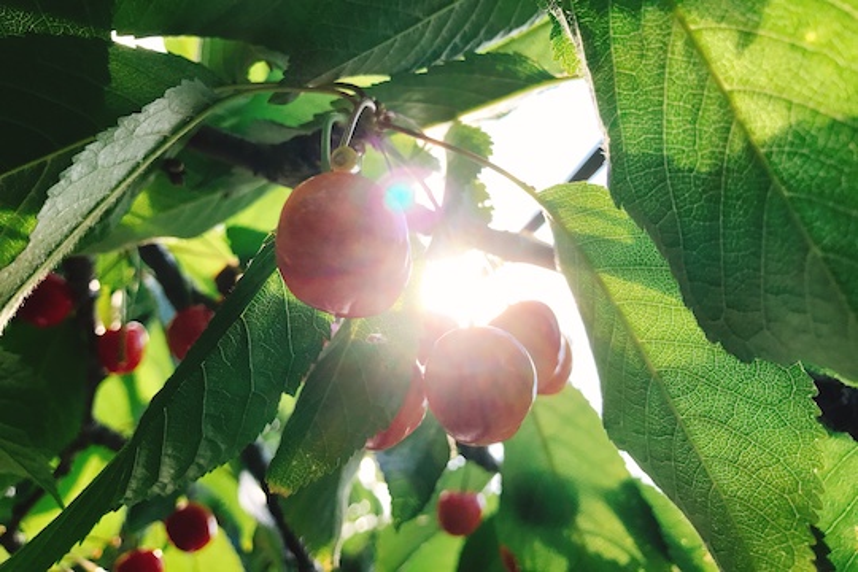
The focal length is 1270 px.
**please estimate depth for the spot at pixel (x=51, y=10)
A rough figure will do.**
8in.

**Tell me how far into the scene the cherry seen at (x=342, y=245) sits, measured from the camera. A rough figure will do.**
8in.

**I need to know which of the sunlit leaf seen at (x=458, y=86) and the spot at pixel (x=804, y=425) is farther from the camera.**
The sunlit leaf seen at (x=458, y=86).

**Depth ordering question: the green leaf seen at (x=185, y=205) in front of the spot at pixel (x=730, y=405) relative to the camera?**
No.

**Give me the depth of the small branch seen at (x=262, y=156). A rough figure will do.**
10in.

**Is the gap between the camera and the spot at pixel (x=642, y=272) smaller than 4in?**
No.

